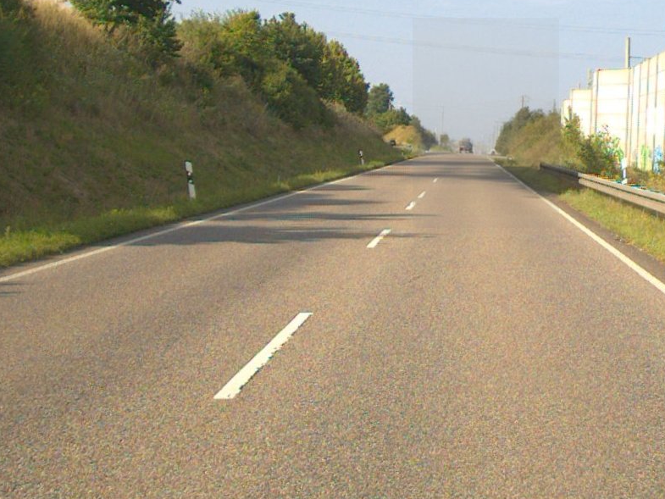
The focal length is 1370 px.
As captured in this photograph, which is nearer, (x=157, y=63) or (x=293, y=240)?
(x=293, y=240)

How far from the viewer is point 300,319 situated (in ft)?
40.2

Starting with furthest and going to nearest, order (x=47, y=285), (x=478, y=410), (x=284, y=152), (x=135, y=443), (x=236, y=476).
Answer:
(x=284, y=152)
(x=47, y=285)
(x=478, y=410)
(x=135, y=443)
(x=236, y=476)

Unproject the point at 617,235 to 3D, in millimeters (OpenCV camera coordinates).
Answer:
(4982, -221, 23614)

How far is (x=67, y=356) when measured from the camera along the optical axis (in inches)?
408

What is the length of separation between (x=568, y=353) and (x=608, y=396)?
66.6 inches

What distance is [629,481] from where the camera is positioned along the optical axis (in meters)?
6.32

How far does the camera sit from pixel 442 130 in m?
38.1

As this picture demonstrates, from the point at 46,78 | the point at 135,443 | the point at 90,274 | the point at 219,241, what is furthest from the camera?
the point at 46,78

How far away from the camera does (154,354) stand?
10.3 m

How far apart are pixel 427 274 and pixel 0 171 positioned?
1442 cm

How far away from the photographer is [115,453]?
7.06 meters

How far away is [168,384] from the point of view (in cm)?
914

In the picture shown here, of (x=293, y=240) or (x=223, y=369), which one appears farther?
(x=293, y=240)

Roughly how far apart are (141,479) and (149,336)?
4.83 metres

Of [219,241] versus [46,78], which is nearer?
[219,241]

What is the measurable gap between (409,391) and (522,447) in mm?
1701

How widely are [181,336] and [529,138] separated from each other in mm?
27321

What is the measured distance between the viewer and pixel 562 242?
73.6ft

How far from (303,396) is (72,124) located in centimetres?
3078

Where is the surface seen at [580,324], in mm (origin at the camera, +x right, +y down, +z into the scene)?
(2203, 641, 12101)

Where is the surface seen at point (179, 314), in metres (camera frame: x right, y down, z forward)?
(-1.37, 0.56, 12.81)

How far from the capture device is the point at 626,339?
11082 mm
